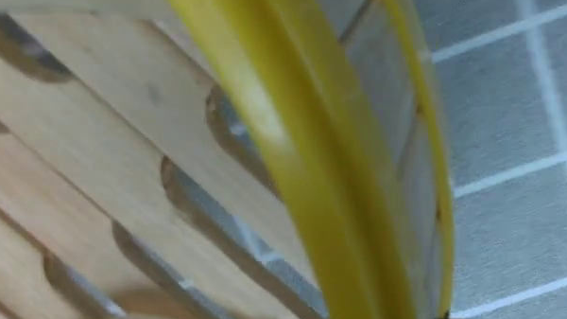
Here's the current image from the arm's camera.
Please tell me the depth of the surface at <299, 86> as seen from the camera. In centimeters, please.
About 7.2 cm
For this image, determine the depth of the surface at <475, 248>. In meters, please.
About 0.243 m
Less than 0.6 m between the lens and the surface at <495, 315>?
Yes
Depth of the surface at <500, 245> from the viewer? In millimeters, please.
About 242 mm
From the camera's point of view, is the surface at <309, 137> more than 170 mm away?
No
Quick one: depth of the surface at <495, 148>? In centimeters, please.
About 23.1 cm
